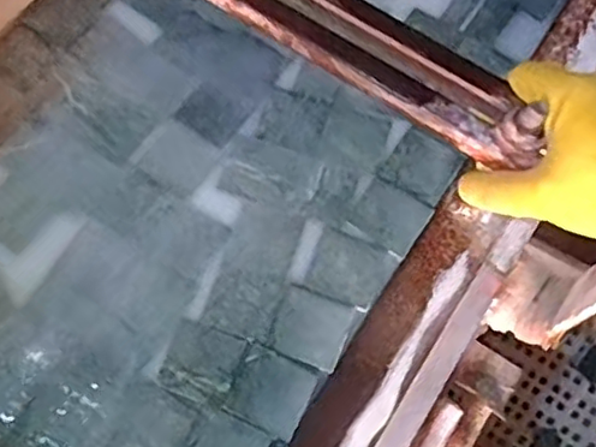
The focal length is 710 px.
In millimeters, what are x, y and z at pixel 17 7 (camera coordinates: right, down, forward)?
(-217, -167, 541)

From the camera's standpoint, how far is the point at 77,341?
466 mm

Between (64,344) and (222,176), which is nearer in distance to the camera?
(64,344)

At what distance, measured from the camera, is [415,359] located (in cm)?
48.1

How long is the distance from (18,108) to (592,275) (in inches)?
17.05

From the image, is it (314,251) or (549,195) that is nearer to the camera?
(549,195)

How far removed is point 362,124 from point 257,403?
21.6 centimetres

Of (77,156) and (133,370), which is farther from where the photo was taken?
(77,156)

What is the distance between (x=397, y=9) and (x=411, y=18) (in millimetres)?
14

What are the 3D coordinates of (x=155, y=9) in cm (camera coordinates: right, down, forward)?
(-11.1, -16.7, 54.8)

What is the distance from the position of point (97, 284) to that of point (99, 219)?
0.047 m

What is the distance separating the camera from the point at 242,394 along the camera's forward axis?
463 mm

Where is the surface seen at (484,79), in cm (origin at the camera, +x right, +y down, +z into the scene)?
(10.8, -8.3, 41.7)

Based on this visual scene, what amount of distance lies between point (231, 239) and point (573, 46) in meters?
0.310

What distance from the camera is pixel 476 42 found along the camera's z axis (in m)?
0.560

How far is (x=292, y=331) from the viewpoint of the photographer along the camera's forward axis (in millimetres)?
478

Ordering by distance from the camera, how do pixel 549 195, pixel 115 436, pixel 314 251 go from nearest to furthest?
pixel 549 195, pixel 115 436, pixel 314 251

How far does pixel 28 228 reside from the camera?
48.9 centimetres

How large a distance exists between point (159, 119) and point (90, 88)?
5.7 centimetres

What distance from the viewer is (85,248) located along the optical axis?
1.605 ft

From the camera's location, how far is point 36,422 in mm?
447

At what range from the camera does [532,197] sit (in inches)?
15.15

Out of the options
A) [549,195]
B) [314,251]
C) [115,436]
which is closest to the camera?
[549,195]
